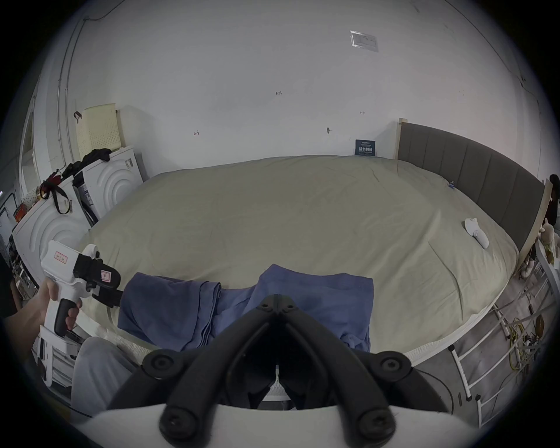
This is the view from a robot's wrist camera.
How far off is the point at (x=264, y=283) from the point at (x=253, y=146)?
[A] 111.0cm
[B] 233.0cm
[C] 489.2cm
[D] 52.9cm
A
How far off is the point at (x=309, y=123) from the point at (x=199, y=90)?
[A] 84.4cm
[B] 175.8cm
A
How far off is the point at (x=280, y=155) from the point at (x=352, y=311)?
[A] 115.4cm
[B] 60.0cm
A
